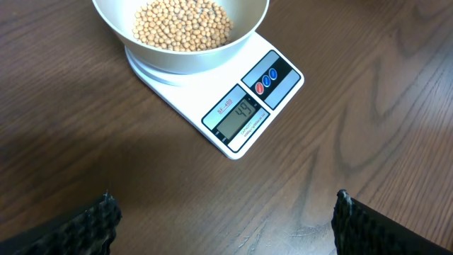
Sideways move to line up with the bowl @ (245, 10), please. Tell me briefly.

Should be 2.0 cm to the right.

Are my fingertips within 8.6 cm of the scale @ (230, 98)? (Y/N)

N.

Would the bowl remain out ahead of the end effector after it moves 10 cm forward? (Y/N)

Y.

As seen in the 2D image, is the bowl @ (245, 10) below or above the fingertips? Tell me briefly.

The bowl @ (245, 10) appears above the fingertips in the 2D image.

